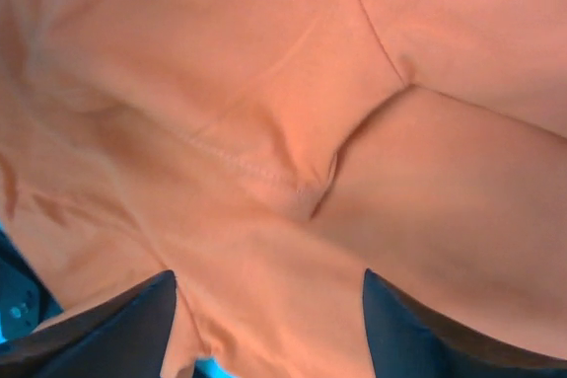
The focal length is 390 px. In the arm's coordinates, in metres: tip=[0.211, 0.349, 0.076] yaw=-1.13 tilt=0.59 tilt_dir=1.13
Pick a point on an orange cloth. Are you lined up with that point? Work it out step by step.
Orange cloth: at (267, 149)
Where the gripper would land: (315, 225)
Offset right in the image ~ -0.025 m
Offset up in the image ~ 0.036 m
Image right, in the arm's axes = (cos(yaw), sin(yaw)) = (cos(-1.13), sin(-1.13)) = (0.427, -0.904)
Image up, in the arm's axes = (-sin(yaw), cos(yaw)) = (0.904, 0.427)
Move = offset right * image right + offset up * image up = -0.025 * (0.427, -0.904) + 0.036 * (0.904, 0.427) = (0.022, 0.038) m
Target = tip + move = (0.211, 0.349) + (0.022, 0.038) = (0.233, 0.387) m
Length of the move = sqrt(0.022**2 + 0.038**2) = 0.044 m
Lined up (within 0.02 m)? 0.044 >= 0.02, so no
